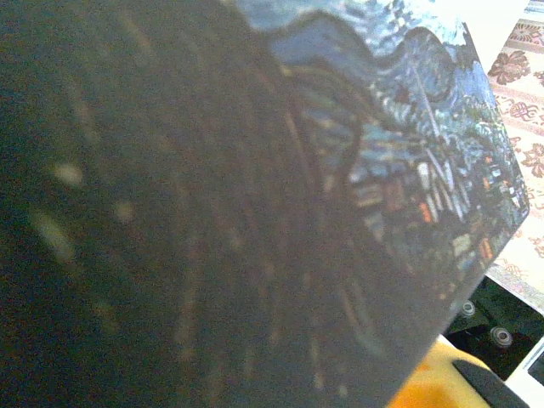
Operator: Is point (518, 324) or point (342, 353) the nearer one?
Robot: point (342, 353)
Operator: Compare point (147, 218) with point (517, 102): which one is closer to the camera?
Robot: point (147, 218)
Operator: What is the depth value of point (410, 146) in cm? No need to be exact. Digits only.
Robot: 7
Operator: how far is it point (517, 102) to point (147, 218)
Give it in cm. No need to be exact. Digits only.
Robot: 79
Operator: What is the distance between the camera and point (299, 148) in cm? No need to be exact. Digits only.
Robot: 5
